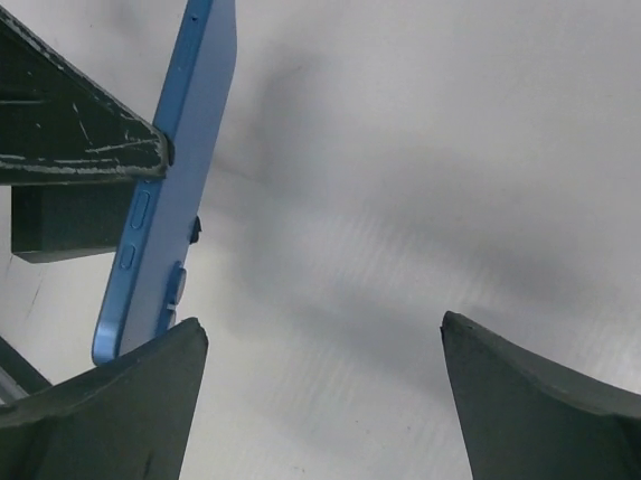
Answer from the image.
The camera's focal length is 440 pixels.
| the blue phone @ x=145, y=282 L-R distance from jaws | left by 0.054m |
